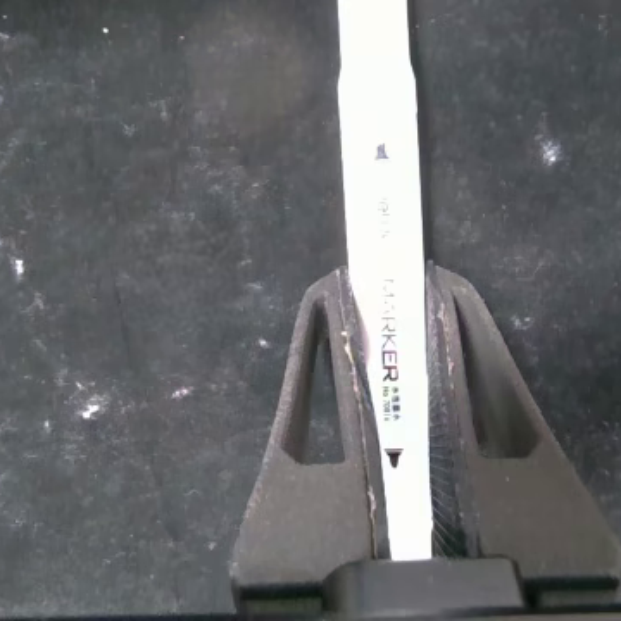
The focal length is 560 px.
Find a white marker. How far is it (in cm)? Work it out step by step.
Location: (378, 206)
Opposite edges: (350, 281), (424, 278)
Apparent size = √((424 − 350)² + (281 − 278)²) = 74 px
Actual size ≈ 1.5 cm
Distance from the camera = focal length × actual size ÷ apparent size = 560 × 1.5 ÷ 74 = 11.4 cm
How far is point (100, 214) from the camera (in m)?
0.123
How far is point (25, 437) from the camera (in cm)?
12.8
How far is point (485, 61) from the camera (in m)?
0.120
